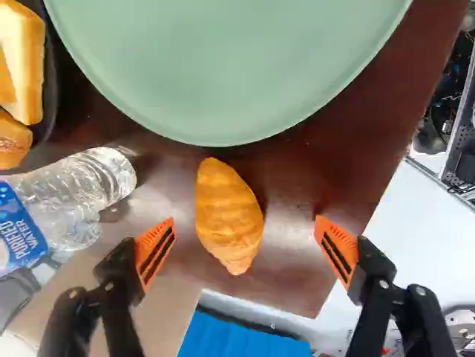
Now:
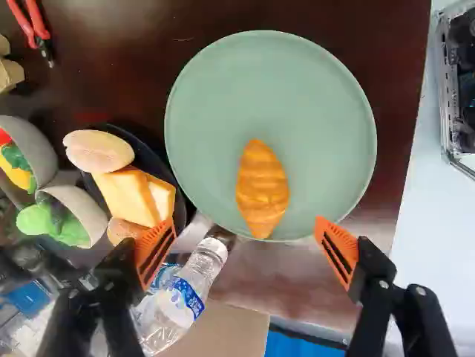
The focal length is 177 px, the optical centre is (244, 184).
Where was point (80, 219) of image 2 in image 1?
out of view
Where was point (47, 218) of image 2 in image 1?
out of view
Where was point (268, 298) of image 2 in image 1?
[193, 261]
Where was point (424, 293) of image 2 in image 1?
on the gripper
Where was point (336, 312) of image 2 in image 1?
[284, 282]
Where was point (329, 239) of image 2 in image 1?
on the gripper
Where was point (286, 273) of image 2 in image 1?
hidden
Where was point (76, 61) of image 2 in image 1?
out of view
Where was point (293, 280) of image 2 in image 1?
hidden
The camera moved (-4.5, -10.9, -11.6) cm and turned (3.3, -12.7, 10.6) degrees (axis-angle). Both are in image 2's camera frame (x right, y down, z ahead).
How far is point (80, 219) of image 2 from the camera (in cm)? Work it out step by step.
Same point in image 1: out of view, so can't triangulate
Depth ≈ 36.3 cm
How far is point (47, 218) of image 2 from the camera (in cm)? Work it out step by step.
Same point in image 1: out of view, so can't triangulate
Depth ≈ 34.9 cm
